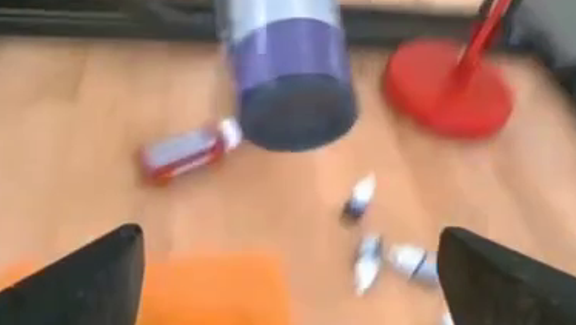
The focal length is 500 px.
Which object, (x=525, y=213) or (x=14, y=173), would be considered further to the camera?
(x=525, y=213)

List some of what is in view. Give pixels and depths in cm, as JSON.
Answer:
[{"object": "purple bottle", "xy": [281, 23], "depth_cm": 13.6}]

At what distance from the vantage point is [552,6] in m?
2.70

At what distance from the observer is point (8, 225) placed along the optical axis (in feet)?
1.27

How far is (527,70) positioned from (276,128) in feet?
2.06

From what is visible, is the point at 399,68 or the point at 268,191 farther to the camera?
the point at 399,68

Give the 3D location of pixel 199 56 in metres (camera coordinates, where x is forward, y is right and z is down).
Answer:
(0.574, -0.103, -0.123)

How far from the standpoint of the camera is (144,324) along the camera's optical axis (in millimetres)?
359

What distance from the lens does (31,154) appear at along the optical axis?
438 millimetres

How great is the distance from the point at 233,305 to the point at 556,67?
0.51 meters

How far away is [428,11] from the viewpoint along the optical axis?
691 mm

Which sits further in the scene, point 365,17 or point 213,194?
point 365,17

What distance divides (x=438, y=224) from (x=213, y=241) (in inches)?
8.26

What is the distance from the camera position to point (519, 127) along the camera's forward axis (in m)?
0.59

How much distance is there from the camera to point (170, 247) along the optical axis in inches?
15.94

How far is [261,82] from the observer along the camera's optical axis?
0.13 metres

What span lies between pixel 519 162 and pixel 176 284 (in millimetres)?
385

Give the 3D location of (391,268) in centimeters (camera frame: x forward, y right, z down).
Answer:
(43.4, 8.7, 9.1)
